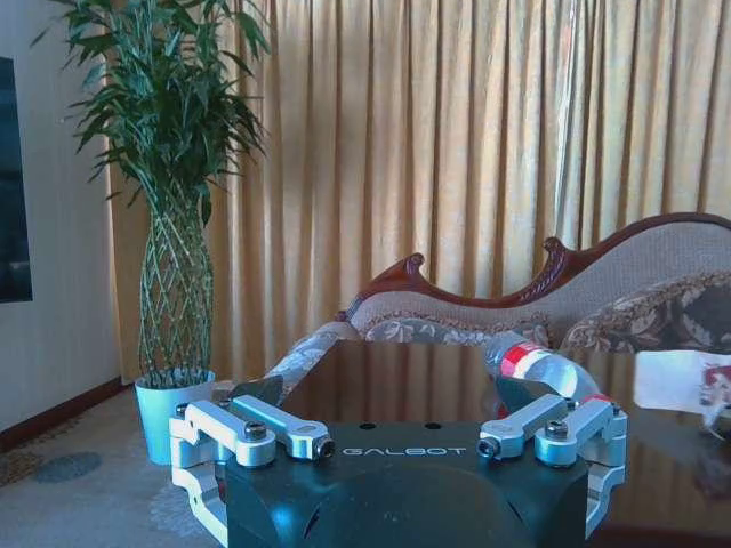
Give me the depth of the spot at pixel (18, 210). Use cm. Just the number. 176.6
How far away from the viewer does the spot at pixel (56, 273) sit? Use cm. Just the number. 225.3
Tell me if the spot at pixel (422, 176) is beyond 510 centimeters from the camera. No.
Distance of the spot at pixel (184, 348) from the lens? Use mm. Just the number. 1947
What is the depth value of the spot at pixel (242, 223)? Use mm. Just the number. 2536
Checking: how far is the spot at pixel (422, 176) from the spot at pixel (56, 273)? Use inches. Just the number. 76.1
